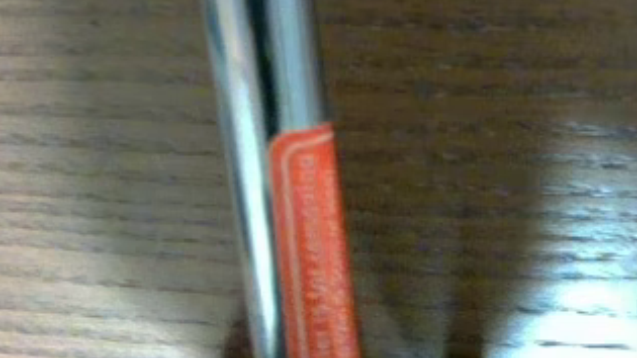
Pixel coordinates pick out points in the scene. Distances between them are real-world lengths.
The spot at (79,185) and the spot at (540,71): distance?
around 6.4 centimeters
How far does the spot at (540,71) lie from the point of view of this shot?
around 7.6 centimeters
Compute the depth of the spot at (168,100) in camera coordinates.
around 8.7 centimeters
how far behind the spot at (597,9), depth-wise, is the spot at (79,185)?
around 2.2 centimeters
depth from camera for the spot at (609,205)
around 8.2 centimeters
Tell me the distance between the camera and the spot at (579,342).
around 9.1 centimeters
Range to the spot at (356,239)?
around 8.9 centimeters
